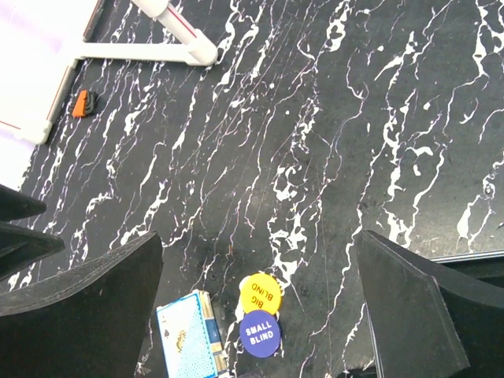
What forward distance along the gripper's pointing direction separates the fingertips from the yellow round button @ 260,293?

The yellow round button @ 260,293 is 2.8 in ahead.

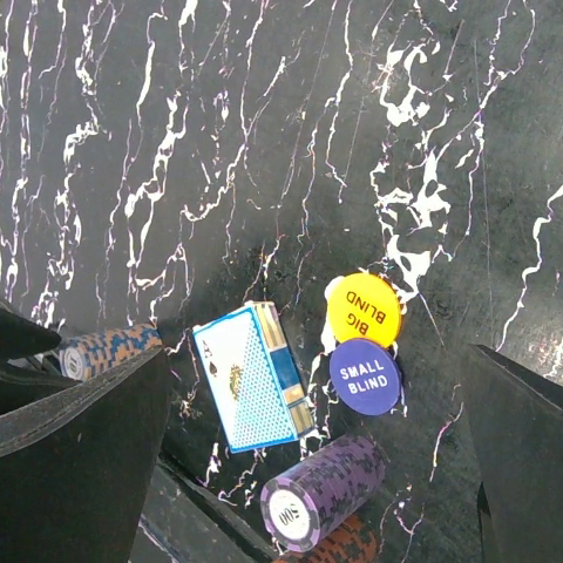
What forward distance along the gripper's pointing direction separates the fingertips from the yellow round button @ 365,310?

The yellow round button @ 365,310 is 3.9 in ahead.

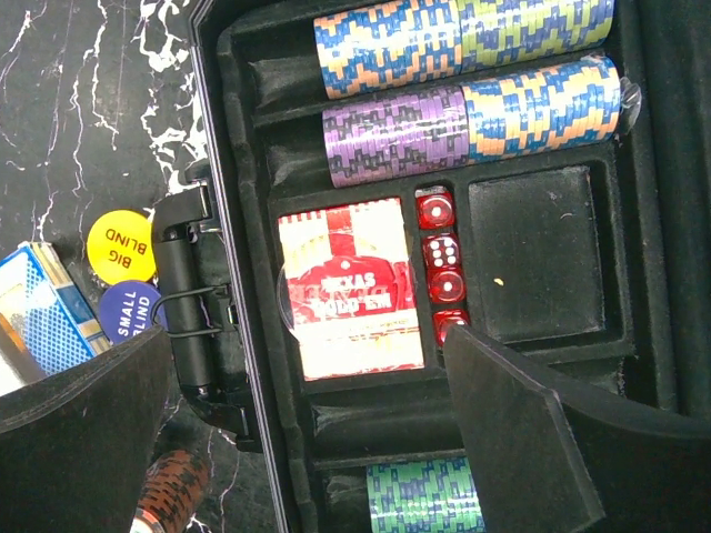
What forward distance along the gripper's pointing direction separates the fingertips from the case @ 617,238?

The case @ 617,238 is 3.3 in ahead.

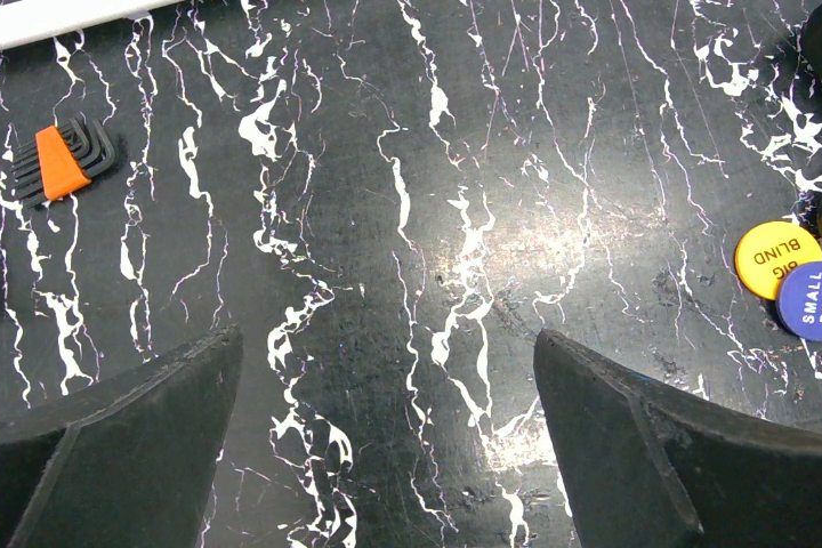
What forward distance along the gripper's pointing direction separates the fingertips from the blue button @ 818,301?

The blue button @ 818,301 is 3.7 in ahead.

